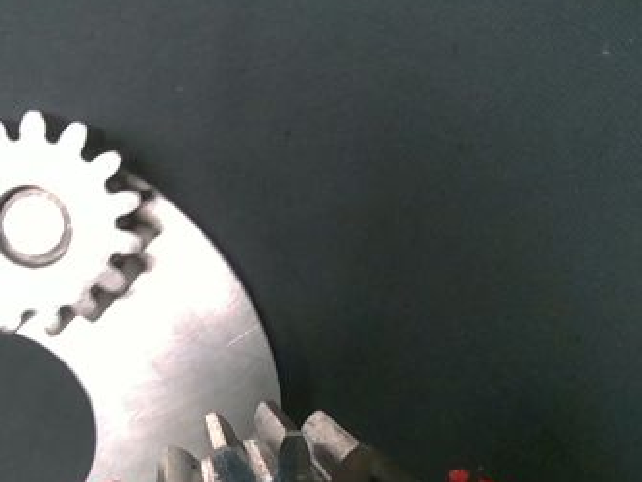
Which one is less deep in the scene, the surface at (x=66, y=182) or the surface at (x=498, y=74)?
A) the surface at (x=498, y=74)
B) the surface at (x=66, y=182)
B
How far is the surface at (x=139, y=149) from where the picture was taken?
A) 0.171 m
B) 1.041 m
C) 0.312 m
D) 0.570 m
A
Tell me how far it is between the surface at (x=500, y=455) and the surface at (x=571, y=214).
A) 0.125 m
B) 0.062 m
B
Tell me the distance from the viewpoint to the surface at (x=454, y=432).
A) 0.187 m
B) 0.405 m
C) 0.276 m
A
